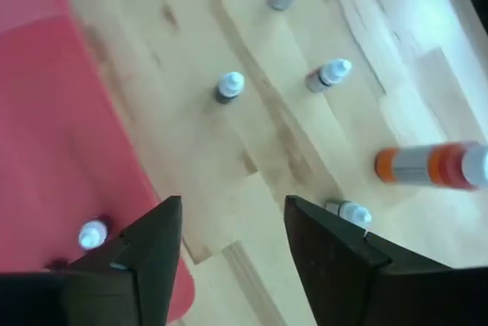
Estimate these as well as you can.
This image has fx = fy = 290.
Operator: If you walked around to the far side and faced the camera, would the whitish cap seen at 483,155 be on your right or left relative to the small bottle seen at 328,76?
Robot: left
Operator: In which direction, rightward or leftward from the camera, would a sideways sweep of the small bottle seen at 328,76 bring it into contact with the whitish cap seen at 483,155?
Robot: rightward
